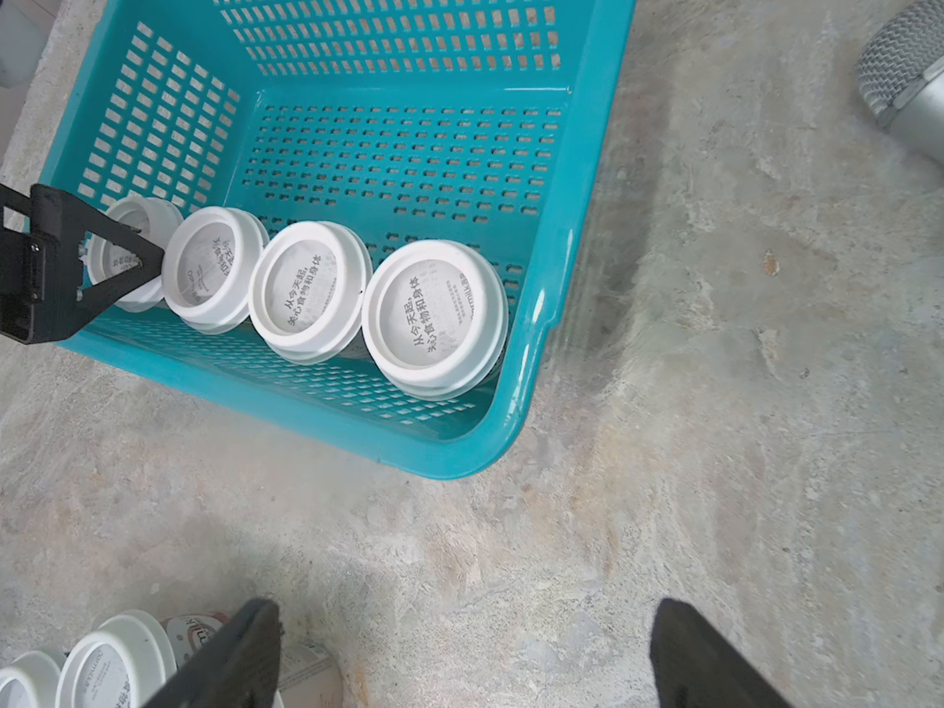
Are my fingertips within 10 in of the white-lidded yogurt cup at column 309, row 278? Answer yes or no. Yes.
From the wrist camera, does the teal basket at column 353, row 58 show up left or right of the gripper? Left.
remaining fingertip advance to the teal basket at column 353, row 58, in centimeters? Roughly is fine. Roughly 34 cm.
